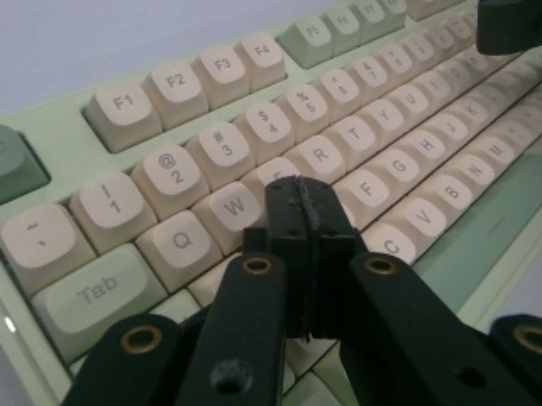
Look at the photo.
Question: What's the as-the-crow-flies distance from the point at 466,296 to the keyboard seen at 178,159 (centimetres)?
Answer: 10.0cm

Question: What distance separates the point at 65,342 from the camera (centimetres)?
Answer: 8.1cm

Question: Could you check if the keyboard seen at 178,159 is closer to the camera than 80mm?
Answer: No

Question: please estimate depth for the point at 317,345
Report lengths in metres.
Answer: 0.089m

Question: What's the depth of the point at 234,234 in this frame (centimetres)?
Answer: 10.5cm

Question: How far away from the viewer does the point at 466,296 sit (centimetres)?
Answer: 11.9cm

